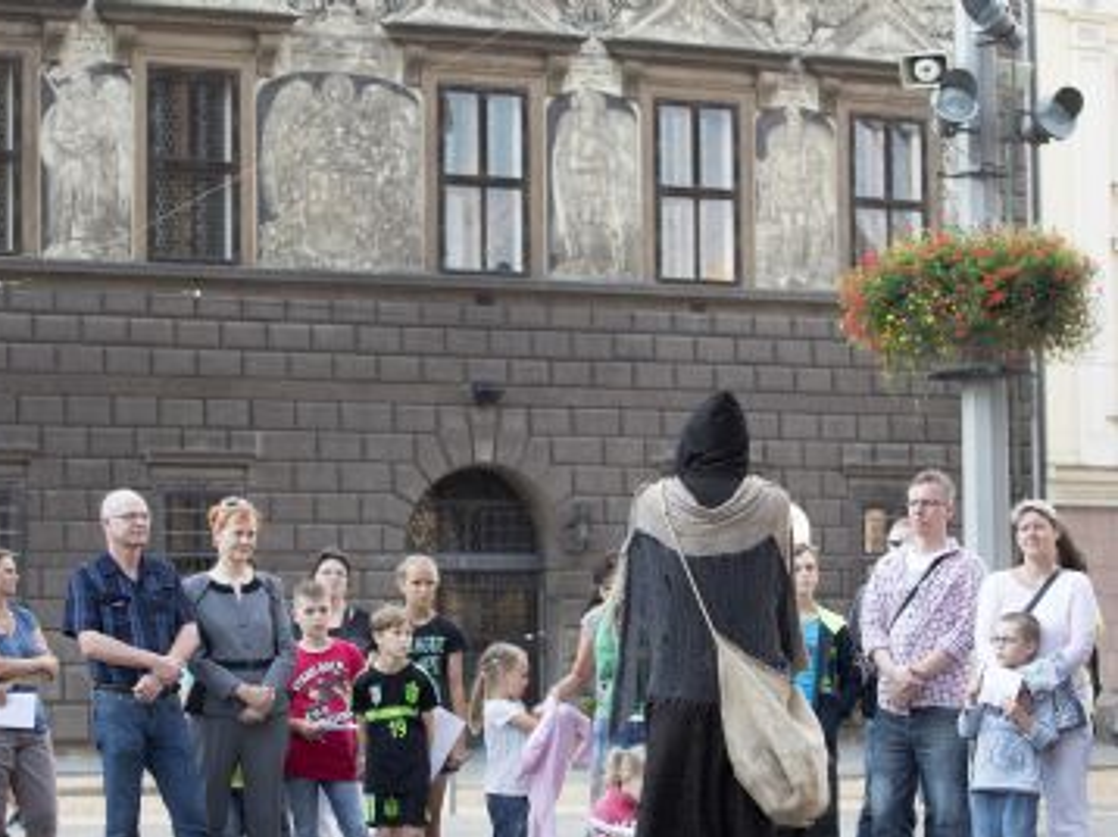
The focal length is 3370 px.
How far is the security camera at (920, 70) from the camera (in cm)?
1900.0
